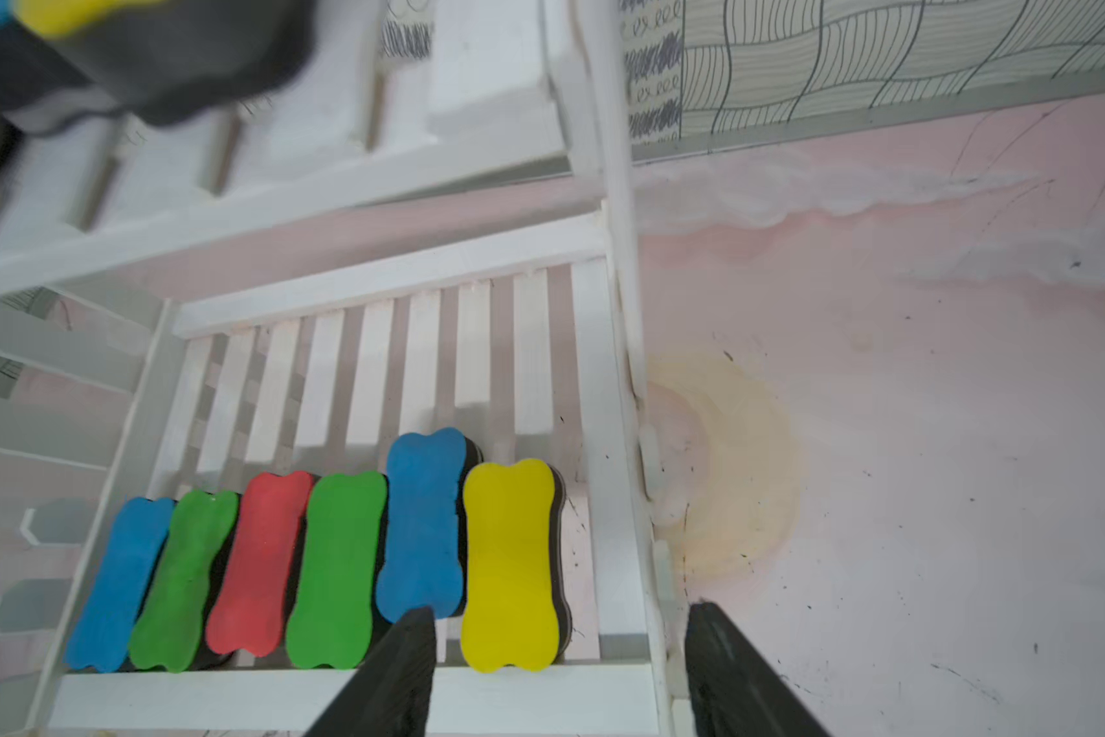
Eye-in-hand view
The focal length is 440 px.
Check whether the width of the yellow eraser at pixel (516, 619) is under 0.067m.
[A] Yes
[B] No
[A] Yes
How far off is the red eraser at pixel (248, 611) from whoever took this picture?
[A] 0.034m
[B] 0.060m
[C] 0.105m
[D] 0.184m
[D] 0.184m
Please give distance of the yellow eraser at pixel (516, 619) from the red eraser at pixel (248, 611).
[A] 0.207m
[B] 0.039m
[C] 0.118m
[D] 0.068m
[C] 0.118m
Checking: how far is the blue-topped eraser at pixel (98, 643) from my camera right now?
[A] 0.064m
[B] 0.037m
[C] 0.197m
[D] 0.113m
[C] 0.197m
